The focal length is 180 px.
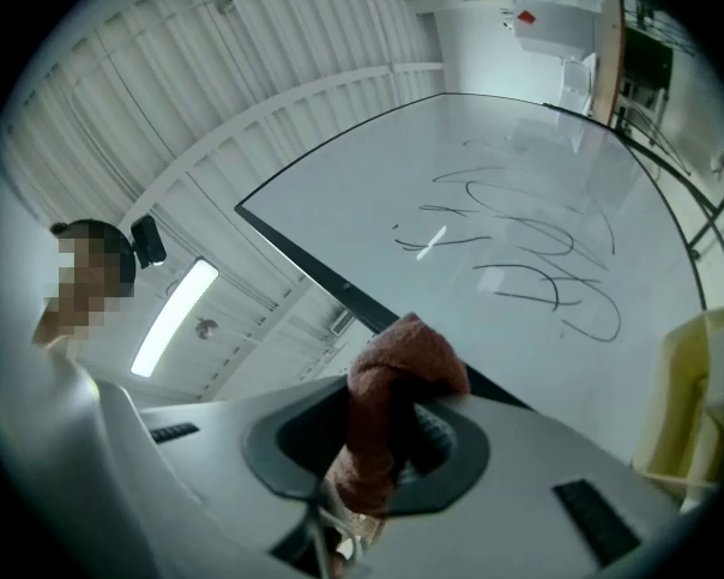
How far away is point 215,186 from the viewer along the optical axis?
3.436 ft

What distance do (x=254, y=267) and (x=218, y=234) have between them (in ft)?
1.584

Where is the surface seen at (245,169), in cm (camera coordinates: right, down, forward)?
(-93.6, -94.4, 114.0)

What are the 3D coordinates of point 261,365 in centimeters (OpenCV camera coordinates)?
(-141.7, 107.2, 230.0)

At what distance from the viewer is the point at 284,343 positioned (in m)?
2.467

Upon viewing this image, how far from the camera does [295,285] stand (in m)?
2.140

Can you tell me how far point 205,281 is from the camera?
3.296 feet

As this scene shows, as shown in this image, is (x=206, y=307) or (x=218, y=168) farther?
(x=206, y=307)

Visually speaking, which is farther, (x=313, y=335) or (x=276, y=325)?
(x=313, y=335)

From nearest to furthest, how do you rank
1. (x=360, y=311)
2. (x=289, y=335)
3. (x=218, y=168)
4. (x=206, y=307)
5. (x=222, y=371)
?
(x=360, y=311), (x=218, y=168), (x=206, y=307), (x=222, y=371), (x=289, y=335)

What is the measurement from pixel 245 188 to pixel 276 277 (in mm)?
955

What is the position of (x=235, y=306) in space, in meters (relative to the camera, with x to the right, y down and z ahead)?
(-1.306, 0.179, 1.669)

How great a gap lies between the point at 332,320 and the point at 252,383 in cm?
160.1

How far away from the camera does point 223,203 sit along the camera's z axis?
3.804ft

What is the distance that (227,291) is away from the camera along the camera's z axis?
60.44 inches

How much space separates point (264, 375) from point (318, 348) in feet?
3.379

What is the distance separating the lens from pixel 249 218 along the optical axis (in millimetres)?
315

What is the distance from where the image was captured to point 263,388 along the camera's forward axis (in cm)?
253.3

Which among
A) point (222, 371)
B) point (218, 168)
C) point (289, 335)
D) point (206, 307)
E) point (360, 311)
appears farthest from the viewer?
point (289, 335)

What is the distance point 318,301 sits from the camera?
8.427 feet

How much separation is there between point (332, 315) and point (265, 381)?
4.980ft

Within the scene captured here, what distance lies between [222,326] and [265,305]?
527 mm
